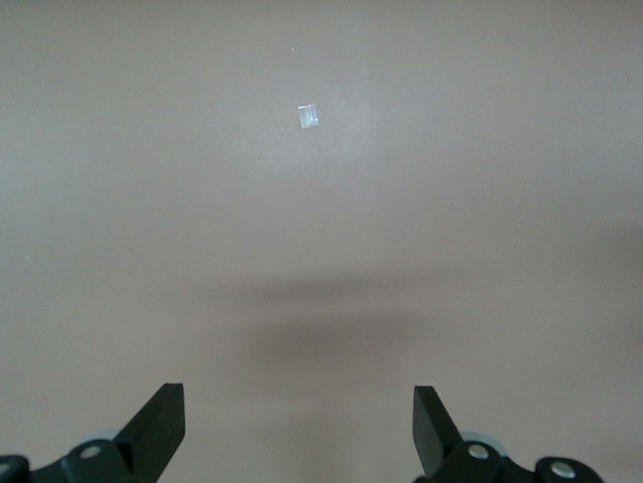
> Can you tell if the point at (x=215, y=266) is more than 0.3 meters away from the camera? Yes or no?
Yes.
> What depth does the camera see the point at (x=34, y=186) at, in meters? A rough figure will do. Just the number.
0.56
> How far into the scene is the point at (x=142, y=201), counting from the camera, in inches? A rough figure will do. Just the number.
22
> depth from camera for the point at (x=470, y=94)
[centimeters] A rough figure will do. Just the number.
53
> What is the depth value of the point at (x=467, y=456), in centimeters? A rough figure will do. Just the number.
10
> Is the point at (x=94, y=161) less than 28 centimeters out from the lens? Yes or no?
No.
